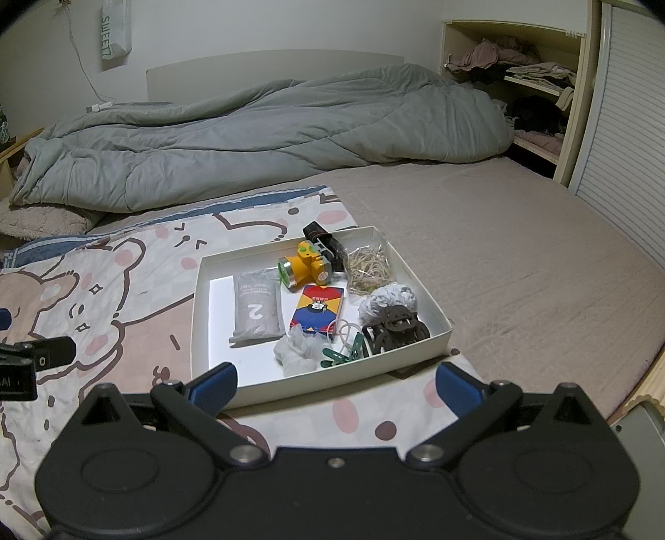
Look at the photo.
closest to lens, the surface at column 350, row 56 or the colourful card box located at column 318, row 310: the colourful card box located at column 318, row 310
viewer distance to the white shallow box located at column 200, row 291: 0.45 metres
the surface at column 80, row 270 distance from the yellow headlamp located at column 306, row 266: 0.53 metres
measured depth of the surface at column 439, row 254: 0.59 metres
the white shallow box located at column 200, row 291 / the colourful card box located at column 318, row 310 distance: 0.19 metres
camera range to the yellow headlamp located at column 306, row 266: 0.48 metres
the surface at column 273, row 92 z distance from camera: 1.01 metres
